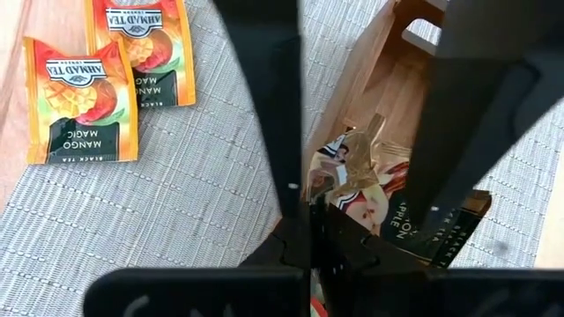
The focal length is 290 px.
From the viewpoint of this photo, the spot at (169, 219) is 181 millimeters away.
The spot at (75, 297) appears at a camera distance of 168 millimeters.
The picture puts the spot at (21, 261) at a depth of 166 millimeters.
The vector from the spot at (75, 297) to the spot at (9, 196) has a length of 71 millimeters.
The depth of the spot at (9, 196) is 168 millimeters.
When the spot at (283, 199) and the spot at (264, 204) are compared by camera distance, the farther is the spot at (264, 204).
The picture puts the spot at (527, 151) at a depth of 229 millimeters.
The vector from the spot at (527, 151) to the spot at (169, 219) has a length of 277 millimeters.
